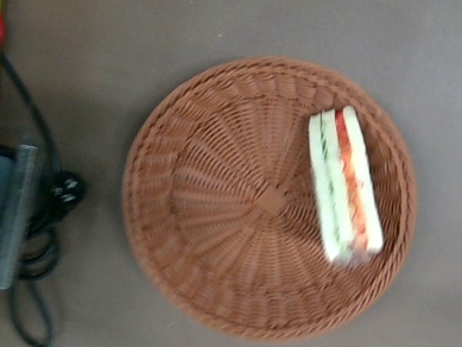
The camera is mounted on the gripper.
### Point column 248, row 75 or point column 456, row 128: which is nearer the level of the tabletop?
Of point column 248, row 75 and point column 456, row 128, point column 456, row 128 is lower.

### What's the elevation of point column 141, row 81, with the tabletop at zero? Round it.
Measured up from the tabletop, point column 141, row 81 is at 0 cm.

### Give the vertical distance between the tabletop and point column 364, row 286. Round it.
Point column 364, row 286 is 4 cm above the tabletop.

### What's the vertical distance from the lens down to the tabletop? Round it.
The lens's height over the tabletop is 49 cm.

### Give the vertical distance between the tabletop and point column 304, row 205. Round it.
Relative to the tabletop, the height of point column 304, row 205 is 2 cm.

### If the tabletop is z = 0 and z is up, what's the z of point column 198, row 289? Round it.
Point column 198, row 289 is 3 cm above the tabletop.

